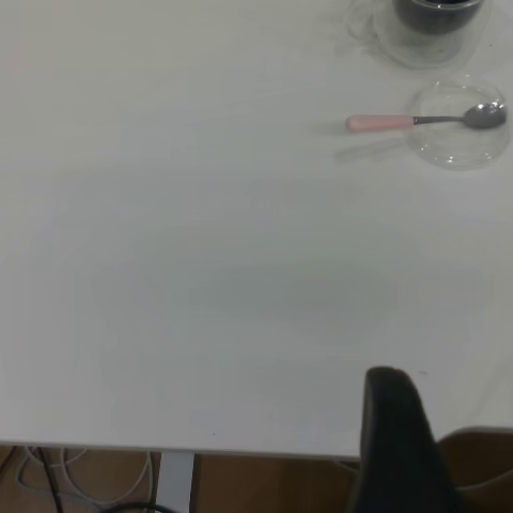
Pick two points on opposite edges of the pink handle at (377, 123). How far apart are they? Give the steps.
Physical size ≈ 5.5 cm
Edge pixels: (346, 123), (413, 123)
Size in the image = 413 - 346 = 67 px
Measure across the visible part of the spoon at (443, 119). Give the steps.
Physical size ≈ 13.2 cm
Edge pixels: (347, 129), (506, 113)
Size in the image = √((506 - 347)² + (129 - 113)²) = 160 px
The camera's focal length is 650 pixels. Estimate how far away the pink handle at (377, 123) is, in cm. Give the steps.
Depth = focal length × physical size / size in the image = 650 × 5.5 / 67 = 53.4 cm
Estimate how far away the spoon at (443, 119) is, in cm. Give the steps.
Depth = focal length × physical size / size in the image = 650 × 13.2 / 160 = 53.6 cm
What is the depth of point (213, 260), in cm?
51.0
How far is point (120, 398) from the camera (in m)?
0.466
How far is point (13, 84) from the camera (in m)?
0.589
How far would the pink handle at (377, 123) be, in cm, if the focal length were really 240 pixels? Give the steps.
Depth = focal length × physical size / size in the image = 240 × 5.5 / 67 = 19.7 cm
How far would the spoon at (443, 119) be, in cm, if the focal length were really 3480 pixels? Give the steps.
Depth = focal length × physical size / size in the image = 3480 × 13.2 / 160 = 287.1 cm
